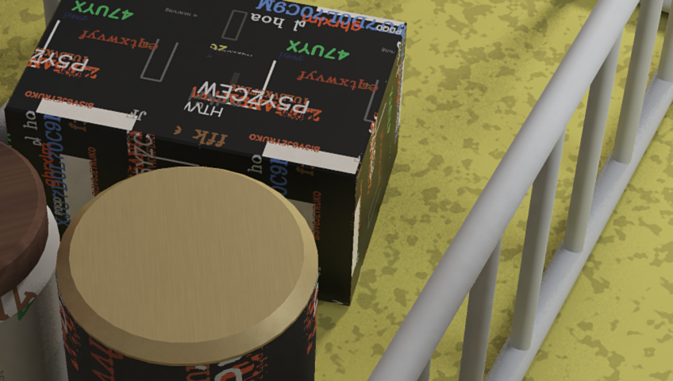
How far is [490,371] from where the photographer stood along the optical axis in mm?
646

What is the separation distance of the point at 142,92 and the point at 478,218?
0.539ft

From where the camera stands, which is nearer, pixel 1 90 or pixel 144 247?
pixel 144 247

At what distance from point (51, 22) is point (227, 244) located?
0.16 metres

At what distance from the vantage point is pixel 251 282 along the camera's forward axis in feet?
1.77

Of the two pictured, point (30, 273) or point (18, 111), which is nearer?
point (30, 273)

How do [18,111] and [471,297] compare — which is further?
[18,111]

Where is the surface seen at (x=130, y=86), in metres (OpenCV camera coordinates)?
(-0.069, -0.035, 0.654)

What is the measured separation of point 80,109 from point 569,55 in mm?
169

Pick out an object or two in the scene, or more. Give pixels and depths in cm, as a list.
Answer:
- box [220,108]: 64.8 cm

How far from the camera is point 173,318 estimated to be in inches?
20.85

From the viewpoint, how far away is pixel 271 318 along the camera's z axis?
53.1 cm

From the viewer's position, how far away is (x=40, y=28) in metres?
0.77

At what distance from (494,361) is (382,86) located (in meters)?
0.10

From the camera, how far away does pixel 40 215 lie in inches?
22.03

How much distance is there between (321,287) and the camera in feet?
2.21

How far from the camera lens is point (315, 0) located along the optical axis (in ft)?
2.58

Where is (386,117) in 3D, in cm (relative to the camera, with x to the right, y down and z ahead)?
(1.7, -2.5, 67.4)
